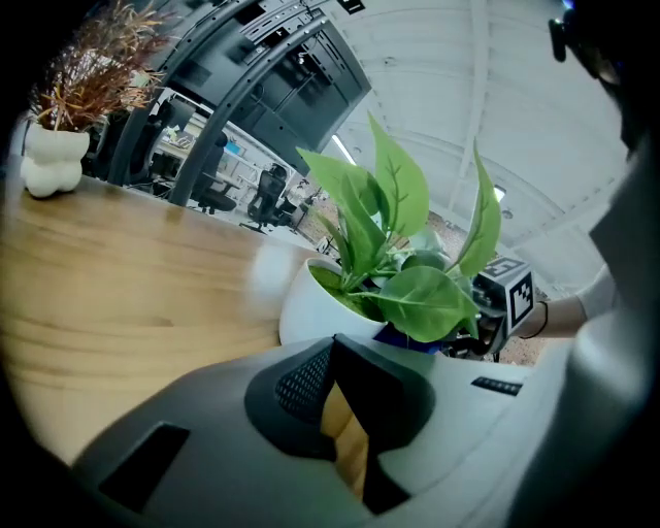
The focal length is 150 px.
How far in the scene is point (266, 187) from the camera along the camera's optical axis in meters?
1.906

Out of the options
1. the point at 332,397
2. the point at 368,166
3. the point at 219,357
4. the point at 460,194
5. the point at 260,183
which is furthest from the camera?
the point at 368,166

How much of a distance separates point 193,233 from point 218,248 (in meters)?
0.050

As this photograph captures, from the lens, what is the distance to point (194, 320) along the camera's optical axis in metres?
0.104

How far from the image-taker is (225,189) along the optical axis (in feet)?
5.495

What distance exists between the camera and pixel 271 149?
1.629 feet

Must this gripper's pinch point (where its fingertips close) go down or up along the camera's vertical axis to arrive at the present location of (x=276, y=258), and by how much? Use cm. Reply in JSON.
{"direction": "up", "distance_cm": 6.2}

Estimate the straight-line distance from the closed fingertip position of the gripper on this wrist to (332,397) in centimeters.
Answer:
7.5

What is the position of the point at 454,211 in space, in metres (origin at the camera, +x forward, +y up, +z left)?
(2.941, 1.161, -2.831)

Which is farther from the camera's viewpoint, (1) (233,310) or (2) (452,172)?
(2) (452,172)

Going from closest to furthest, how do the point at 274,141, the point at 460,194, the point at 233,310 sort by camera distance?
the point at 233,310
the point at 274,141
the point at 460,194

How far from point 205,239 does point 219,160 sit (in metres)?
1.984

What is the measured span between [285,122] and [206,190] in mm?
1476

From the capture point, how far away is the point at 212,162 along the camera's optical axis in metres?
1.311

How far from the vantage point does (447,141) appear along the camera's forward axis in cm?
166.2

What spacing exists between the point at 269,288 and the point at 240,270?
1.99 inches

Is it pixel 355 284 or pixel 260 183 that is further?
pixel 260 183

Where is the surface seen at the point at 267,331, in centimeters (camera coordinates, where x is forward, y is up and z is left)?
(15.0, -7.3, 6.7)

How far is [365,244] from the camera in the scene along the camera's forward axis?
0.122 m

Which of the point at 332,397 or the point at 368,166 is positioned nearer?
the point at 332,397

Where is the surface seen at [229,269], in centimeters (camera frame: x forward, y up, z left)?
(19.5, -1.0, 14.2)

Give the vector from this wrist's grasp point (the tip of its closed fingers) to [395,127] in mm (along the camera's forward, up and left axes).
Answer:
(1939, 2360, -1092)

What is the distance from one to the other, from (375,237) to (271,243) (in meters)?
0.327

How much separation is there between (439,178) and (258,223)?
3.376 metres

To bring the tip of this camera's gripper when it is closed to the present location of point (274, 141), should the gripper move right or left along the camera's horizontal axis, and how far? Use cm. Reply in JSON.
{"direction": "left", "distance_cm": 21.7}

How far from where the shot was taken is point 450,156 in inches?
72.96

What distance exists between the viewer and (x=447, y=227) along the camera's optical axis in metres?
2.952
